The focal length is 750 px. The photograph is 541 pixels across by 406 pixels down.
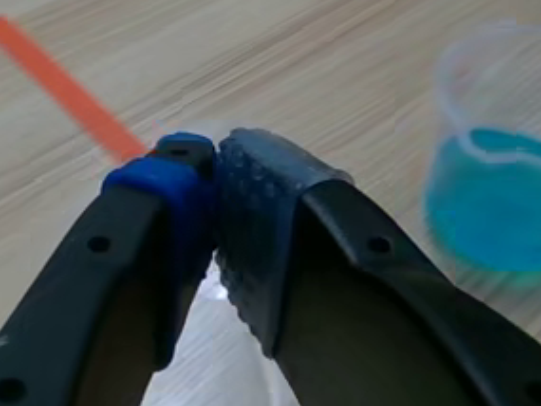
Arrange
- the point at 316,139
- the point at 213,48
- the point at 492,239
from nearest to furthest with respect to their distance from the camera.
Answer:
the point at 492,239
the point at 316,139
the point at 213,48

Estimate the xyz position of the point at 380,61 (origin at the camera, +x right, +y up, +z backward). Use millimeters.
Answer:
(67, 88, -472)

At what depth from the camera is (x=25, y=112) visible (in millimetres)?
432

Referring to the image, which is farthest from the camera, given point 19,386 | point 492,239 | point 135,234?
point 492,239

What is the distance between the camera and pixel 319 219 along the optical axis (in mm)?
99

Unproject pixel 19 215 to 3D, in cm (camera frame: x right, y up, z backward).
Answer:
(-13.1, -0.7, -38.2)

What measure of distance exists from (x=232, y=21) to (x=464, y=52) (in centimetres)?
18.9

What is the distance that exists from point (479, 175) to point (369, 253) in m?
0.26

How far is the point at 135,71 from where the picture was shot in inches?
18.12

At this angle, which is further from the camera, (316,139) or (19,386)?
(316,139)

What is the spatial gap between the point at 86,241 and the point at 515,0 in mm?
489

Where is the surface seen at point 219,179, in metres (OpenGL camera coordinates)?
(-0.009, 0.004, -0.123)

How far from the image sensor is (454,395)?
7.6cm

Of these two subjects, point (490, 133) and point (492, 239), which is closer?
point (492, 239)

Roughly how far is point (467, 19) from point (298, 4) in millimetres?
110

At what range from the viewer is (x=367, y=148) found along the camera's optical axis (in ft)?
1.39

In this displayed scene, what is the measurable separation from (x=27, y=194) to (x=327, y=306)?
0.32 metres

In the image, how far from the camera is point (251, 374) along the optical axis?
0.33m

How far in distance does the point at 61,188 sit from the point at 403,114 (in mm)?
199

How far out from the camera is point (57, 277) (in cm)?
8.4

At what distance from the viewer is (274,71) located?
46.4cm

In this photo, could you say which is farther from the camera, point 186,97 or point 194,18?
point 194,18

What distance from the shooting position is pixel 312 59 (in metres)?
0.47
